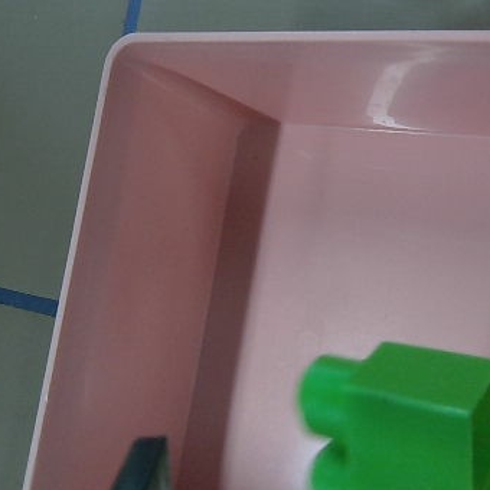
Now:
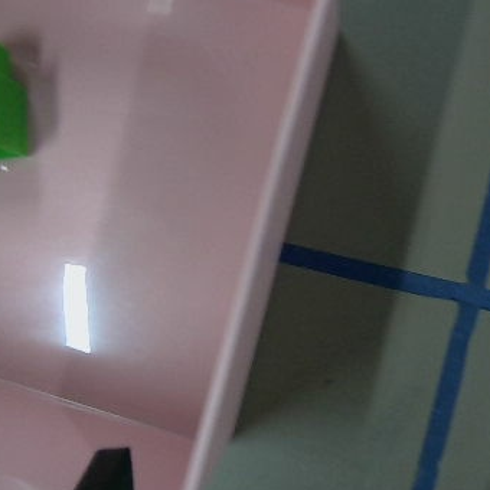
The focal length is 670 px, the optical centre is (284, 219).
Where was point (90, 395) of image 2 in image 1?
out of view
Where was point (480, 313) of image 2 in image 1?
out of view
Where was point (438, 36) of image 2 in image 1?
out of view
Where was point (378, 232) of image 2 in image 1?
out of view
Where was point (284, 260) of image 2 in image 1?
out of view
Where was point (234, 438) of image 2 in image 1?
out of view
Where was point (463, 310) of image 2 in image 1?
out of view
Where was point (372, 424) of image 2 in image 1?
out of view
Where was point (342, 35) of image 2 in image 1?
out of view
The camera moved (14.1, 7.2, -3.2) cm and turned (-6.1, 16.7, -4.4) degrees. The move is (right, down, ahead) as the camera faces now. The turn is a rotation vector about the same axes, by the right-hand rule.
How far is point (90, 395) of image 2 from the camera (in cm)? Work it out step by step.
Same point in image 1: out of view, so can't triangulate
Depth: about 33.7 cm
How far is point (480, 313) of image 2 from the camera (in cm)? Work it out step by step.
Same point in image 1: out of view, so can't triangulate
Depth: about 31.4 cm
